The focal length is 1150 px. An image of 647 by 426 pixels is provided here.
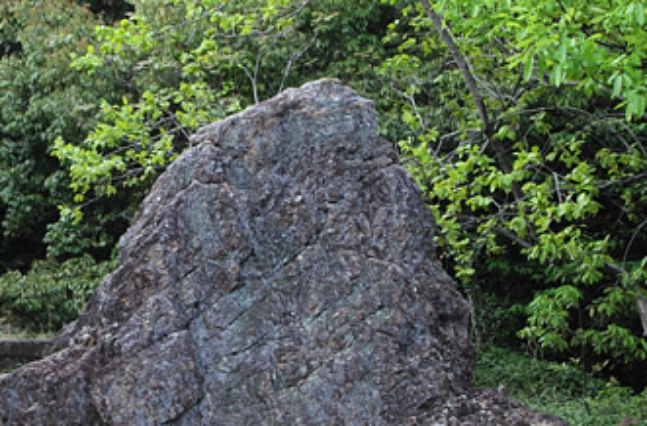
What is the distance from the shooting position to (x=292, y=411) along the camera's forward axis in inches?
240

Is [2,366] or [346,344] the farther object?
[2,366]

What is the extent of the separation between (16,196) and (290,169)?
634 cm

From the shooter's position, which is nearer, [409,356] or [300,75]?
[409,356]

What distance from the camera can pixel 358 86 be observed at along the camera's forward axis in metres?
10.3

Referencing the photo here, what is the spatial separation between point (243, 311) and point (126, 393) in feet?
2.54

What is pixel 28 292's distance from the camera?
36.0 feet

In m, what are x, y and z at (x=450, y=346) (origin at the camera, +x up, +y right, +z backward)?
(-0.74, 0.70, -6.42)

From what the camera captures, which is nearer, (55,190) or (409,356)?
(409,356)

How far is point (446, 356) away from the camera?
20.9 ft

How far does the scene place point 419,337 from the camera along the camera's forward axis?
6319 millimetres

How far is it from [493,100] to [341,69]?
192 centimetres

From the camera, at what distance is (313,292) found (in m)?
6.33

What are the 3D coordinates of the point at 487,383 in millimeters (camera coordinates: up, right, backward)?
(-1315, 1255, -8947)

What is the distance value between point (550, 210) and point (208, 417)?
2724mm

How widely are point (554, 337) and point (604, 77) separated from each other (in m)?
1.94

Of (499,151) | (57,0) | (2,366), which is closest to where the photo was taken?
(499,151)

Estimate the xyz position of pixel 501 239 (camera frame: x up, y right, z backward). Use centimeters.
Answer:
(-24, 161, -1066)

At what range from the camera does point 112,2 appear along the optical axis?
1402 cm

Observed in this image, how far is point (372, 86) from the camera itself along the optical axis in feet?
33.8

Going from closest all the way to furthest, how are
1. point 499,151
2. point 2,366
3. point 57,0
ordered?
point 499,151
point 2,366
point 57,0

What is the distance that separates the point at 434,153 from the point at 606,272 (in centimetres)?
220

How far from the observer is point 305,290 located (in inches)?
250
